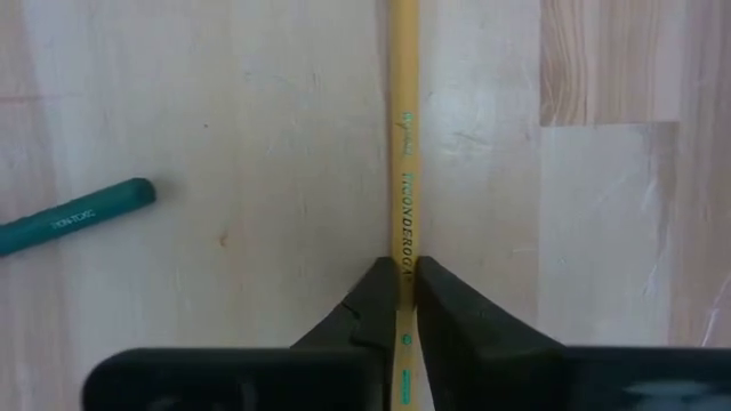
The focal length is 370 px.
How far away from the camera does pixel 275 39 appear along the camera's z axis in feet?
0.286

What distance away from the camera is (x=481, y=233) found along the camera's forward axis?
99 mm

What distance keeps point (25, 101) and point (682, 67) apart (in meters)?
0.161

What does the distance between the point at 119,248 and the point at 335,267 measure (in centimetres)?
5.4

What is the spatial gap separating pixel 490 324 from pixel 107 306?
9.3cm

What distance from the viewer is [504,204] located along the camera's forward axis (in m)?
0.098

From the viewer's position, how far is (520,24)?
0.091 metres

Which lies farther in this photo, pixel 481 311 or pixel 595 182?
pixel 595 182

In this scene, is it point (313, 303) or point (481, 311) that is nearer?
point (481, 311)

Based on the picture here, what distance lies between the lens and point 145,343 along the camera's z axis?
3.82 inches

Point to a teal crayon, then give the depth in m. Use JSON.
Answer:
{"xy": [75, 215], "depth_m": 0.087}

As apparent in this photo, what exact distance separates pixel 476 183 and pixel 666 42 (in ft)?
0.197

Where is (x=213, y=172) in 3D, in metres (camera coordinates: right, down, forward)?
(-0.038, -0.009, 0.091)

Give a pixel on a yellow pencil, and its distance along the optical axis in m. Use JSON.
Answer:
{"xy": [402, 137], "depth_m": 0.093}

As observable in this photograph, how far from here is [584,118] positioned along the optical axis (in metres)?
0.096

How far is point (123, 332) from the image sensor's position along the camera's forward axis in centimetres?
9.6

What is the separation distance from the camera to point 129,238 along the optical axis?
0.092 m

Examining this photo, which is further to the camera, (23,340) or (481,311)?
(23,340)

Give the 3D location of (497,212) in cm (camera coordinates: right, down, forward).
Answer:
(3.5, 0.1, 9.8)
